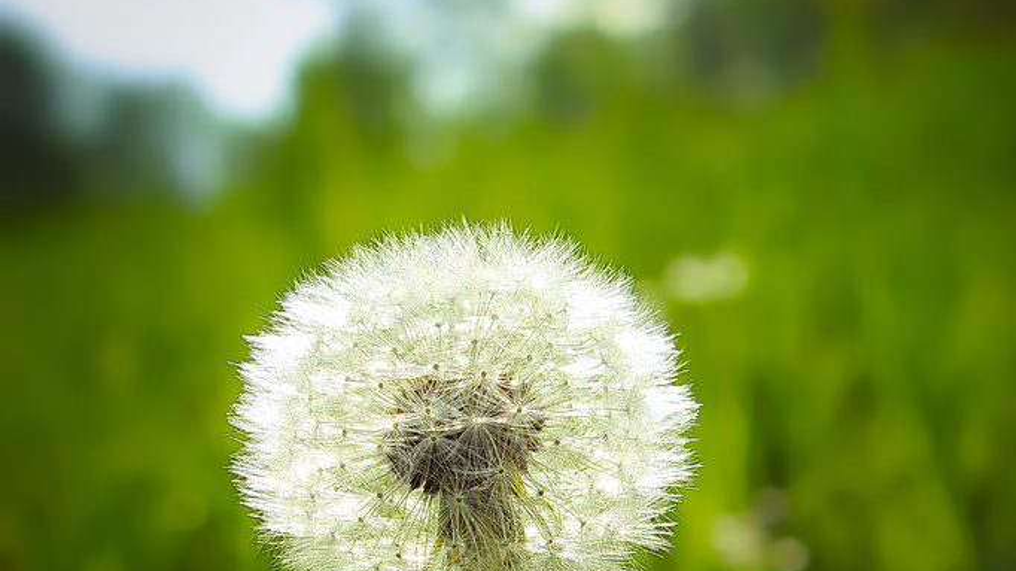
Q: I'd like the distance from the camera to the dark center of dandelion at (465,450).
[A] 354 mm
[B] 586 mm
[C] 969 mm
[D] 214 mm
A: [D] 214 mm
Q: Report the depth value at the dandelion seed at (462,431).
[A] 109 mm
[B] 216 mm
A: [B] 216 mm
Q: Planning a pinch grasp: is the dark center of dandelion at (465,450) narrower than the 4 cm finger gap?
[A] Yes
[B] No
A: [A] Yes
